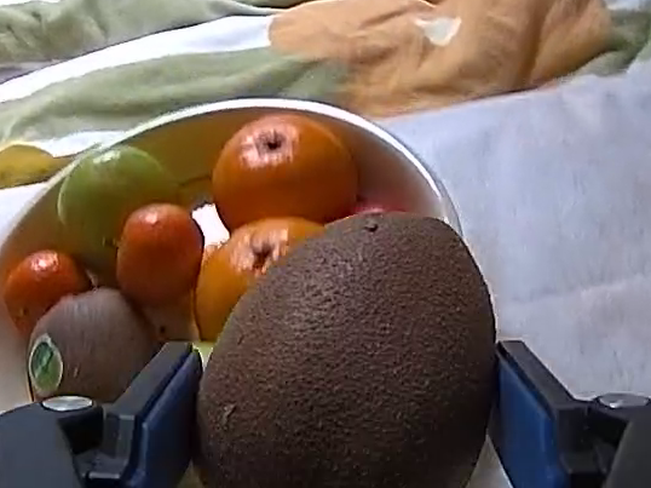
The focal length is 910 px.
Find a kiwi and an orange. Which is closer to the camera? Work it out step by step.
Kiwi: at (347, 378), depth ≈ 11.8 cm
Orange: at (287, 165), depth ≈ 34.9 cm
Compare the depths: 11.8 < 34.9
Answer: kiwi
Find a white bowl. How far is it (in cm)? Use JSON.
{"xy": [186, 143], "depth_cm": 40.7}
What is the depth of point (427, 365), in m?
0.121
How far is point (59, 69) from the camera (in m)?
0.834
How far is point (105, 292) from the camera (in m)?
0.328
